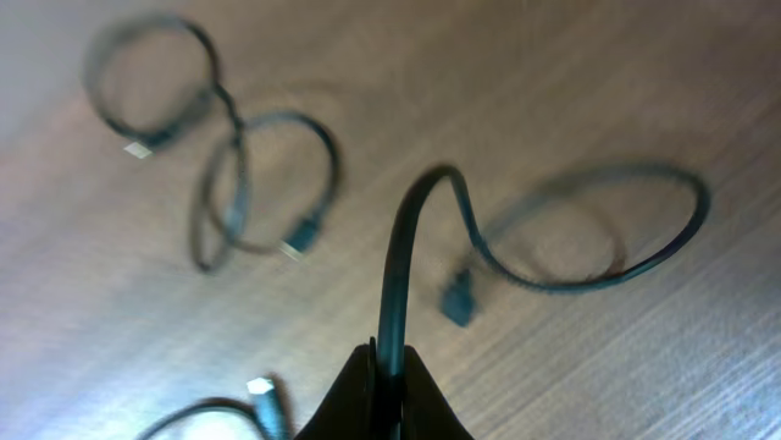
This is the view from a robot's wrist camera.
What's the minimum gripper opening that fits around the small plug located at column 457, row 304?
0.8 in
